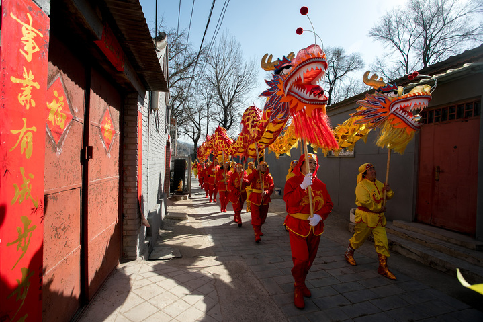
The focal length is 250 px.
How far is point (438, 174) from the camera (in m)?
5.207
